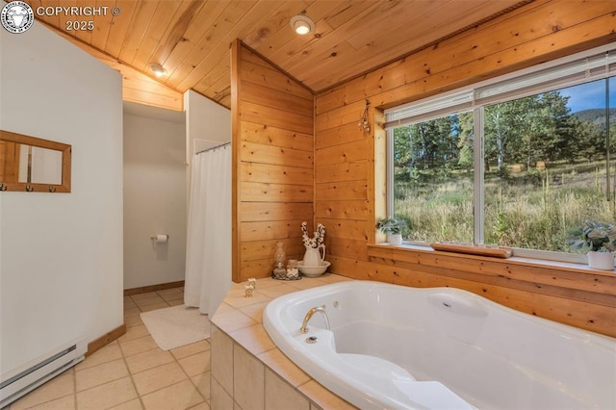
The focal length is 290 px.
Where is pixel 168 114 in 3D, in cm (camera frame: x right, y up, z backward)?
(-172, 113, -359)

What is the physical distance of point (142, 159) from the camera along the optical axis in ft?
12.3

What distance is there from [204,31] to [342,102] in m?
1.25

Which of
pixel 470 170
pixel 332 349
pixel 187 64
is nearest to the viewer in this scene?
pixel 332 349

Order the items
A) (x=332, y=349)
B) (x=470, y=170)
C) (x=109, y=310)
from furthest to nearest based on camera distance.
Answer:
(x=109, y=310) → (x=470, y=170) → (x=332, y=349)

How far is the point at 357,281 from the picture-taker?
2178mm

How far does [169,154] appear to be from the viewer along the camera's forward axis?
3949mm

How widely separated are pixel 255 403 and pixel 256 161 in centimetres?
173

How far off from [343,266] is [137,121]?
3169mm

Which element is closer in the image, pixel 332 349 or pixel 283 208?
pixel 332 349

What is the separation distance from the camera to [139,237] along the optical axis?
3719mm

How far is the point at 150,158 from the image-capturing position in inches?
150

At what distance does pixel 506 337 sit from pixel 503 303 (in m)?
0.23

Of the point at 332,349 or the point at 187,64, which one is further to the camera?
the point at 187,64

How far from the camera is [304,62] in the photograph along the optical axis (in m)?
2.40

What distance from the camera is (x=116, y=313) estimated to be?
2.51 m

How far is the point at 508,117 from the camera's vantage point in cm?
179

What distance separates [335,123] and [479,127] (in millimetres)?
1154

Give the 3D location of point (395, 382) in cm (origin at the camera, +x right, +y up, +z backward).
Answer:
(29, -60, -98)

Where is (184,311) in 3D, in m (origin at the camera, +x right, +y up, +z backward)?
(-1.32, -1.14, -3.11)

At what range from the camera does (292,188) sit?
2.67m

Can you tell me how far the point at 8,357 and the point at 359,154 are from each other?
2665 mm

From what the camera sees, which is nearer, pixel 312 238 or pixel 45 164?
pixel 45 164
